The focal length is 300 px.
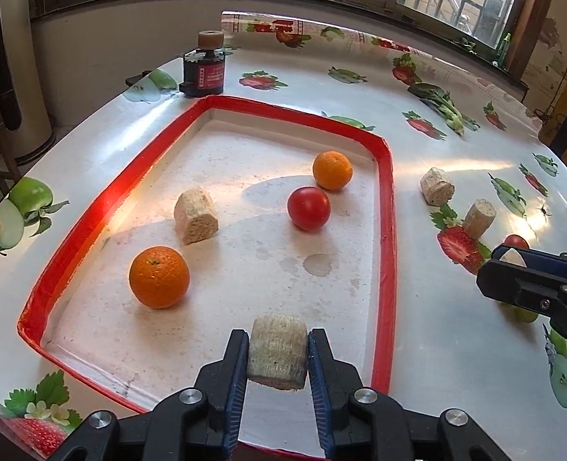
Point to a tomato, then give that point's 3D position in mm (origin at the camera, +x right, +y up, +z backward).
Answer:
(308, 209), at (18, 15, -216)

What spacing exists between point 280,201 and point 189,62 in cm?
24.9

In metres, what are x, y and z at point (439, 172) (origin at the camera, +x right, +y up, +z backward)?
(0.161, 0.063, -0.280)

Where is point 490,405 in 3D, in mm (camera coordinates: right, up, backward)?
(153, -121, -154)

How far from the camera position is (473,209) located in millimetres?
259

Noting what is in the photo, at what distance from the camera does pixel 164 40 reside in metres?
1.24

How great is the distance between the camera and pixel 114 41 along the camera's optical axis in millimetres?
1225

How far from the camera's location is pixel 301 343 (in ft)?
0.36

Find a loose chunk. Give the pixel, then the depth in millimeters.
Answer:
(195,216), 190 millimeters

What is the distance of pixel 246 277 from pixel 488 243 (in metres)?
0.26

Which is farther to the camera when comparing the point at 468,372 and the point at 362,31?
the point at 362,31

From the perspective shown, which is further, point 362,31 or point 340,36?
point 362,31

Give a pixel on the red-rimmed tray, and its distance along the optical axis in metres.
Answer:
(386, 252), 0.207 metres

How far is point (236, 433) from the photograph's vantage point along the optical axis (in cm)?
7.2

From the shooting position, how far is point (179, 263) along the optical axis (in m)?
0.16

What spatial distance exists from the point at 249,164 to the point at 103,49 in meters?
1.68

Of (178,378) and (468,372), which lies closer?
(178,378)

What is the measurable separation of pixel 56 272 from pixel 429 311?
0.26 meters

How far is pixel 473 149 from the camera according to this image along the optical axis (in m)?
0.43

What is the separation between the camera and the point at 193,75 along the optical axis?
1.155 ft
